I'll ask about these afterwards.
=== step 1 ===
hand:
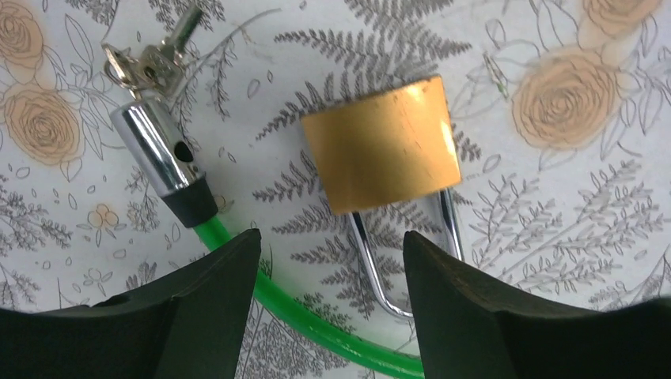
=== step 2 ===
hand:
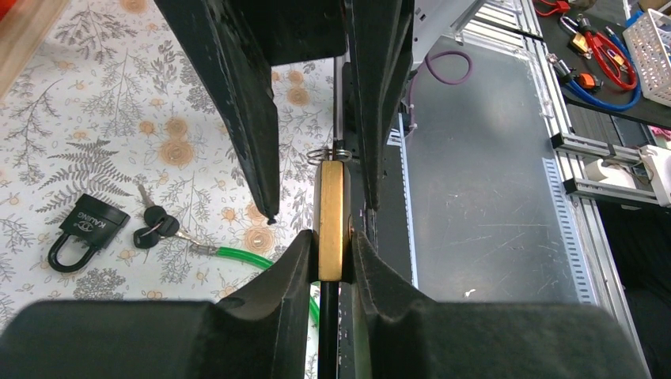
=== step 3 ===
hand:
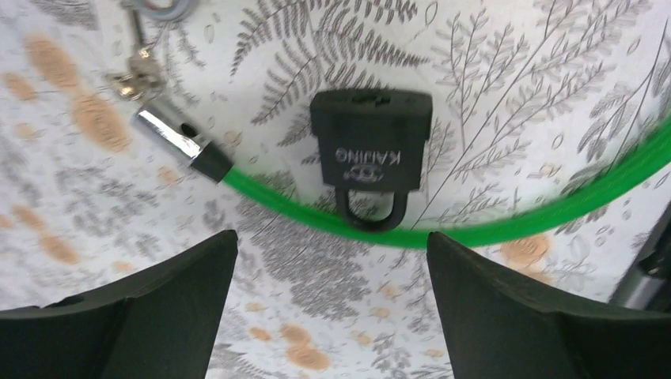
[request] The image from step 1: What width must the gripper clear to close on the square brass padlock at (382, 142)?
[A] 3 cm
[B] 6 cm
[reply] [B] 6 cm
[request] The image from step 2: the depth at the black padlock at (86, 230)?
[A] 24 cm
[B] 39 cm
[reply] [B] 39 cm
